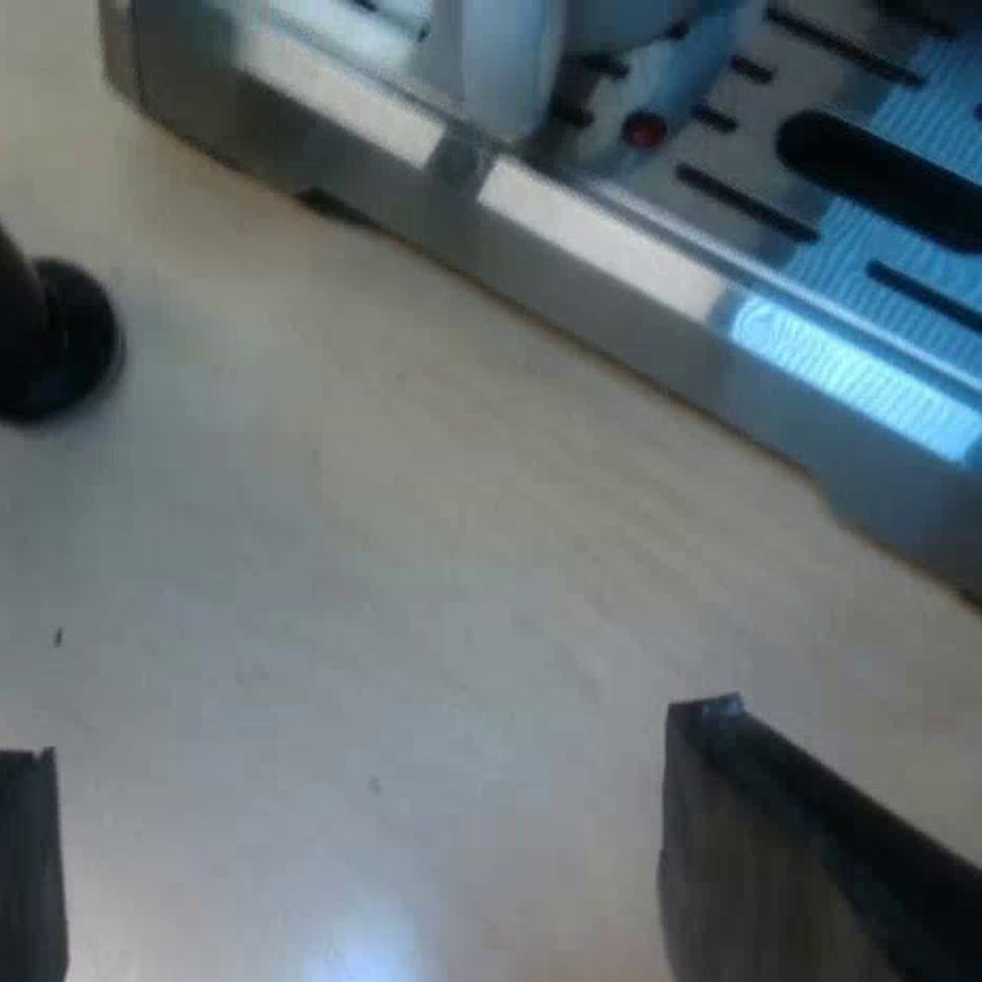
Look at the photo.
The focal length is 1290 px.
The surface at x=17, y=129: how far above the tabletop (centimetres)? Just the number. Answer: 0.0
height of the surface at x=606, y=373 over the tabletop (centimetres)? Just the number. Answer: 0.0
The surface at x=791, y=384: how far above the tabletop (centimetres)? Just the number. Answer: 4.5
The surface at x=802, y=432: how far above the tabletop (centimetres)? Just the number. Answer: 3.2
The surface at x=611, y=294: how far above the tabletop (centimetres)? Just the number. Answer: 4.3
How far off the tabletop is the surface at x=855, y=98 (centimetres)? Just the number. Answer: 5.6
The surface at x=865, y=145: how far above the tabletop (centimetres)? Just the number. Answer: 5.5
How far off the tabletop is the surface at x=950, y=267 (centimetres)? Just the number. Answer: 5.6
